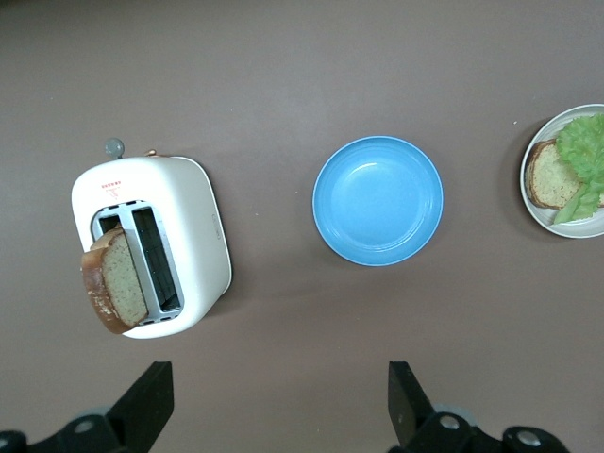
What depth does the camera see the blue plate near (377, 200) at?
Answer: 576 millimetres
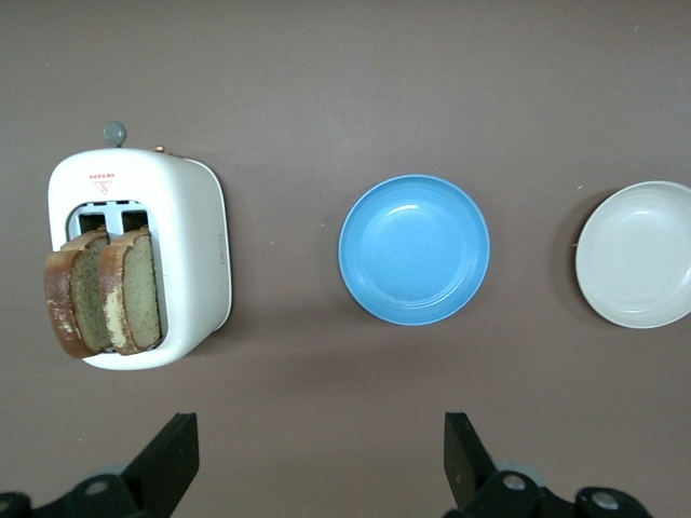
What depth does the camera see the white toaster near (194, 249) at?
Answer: 435 millimetres
